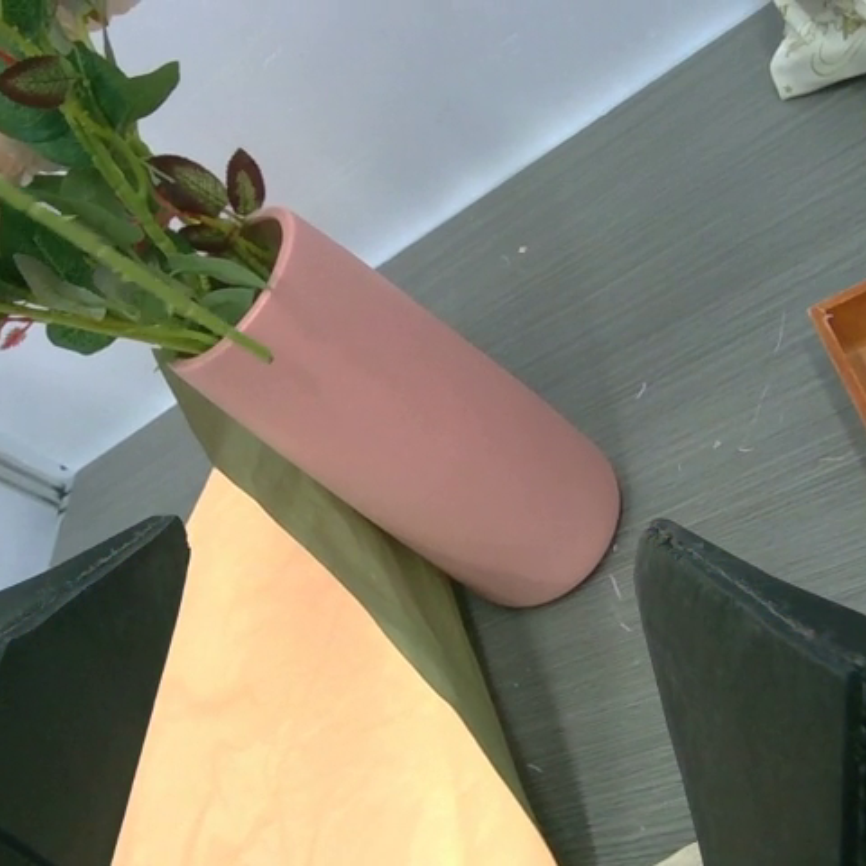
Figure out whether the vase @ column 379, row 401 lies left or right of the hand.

left

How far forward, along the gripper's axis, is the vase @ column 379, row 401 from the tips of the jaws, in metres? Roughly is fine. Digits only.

0.16

